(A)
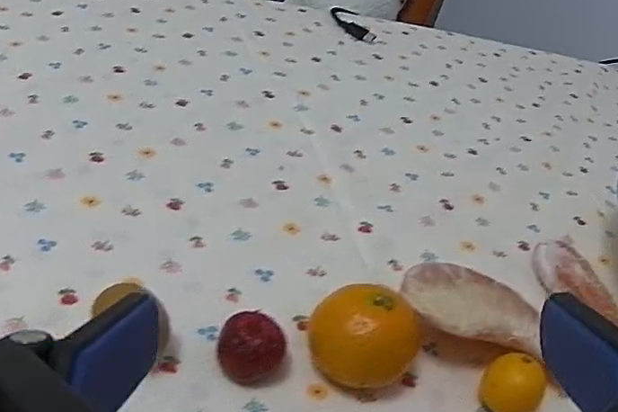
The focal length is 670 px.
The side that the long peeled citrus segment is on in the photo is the right.
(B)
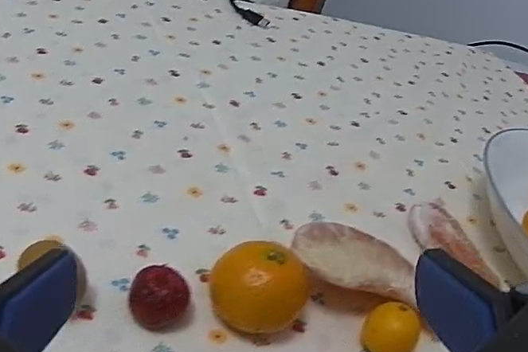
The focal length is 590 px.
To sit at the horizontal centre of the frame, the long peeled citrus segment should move left.
